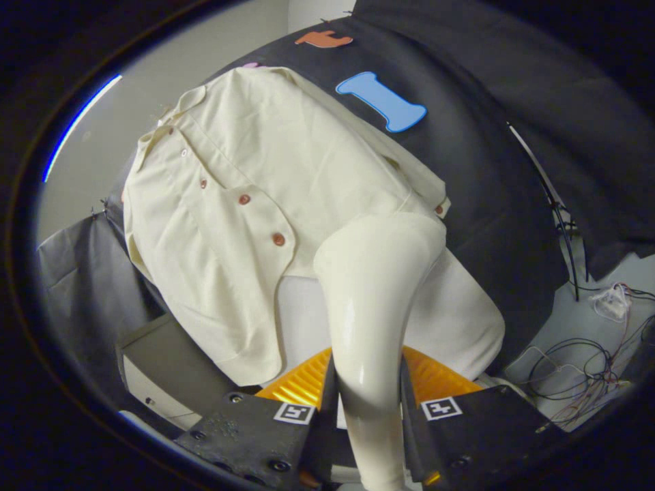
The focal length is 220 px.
Which is closer: the surface at (541, 241), the cream shirt at (255, 204)? Answer: The cream shirt at (255, 204)
Estimate how far from the lens the surface at (256, 361) is. Roughly is fine. Answer: 26 cm
The surface at (484, 299) — depth? Roughly is fine. Answer: 20 cm
What depth does the camera see the surface at (243, 121) at? Roughly is fine. Answer: 26 cm
Work out how far the surface at (341, 207) is from the cream shirt at (255, 204). Roughly is fine. Answer: 10 cm
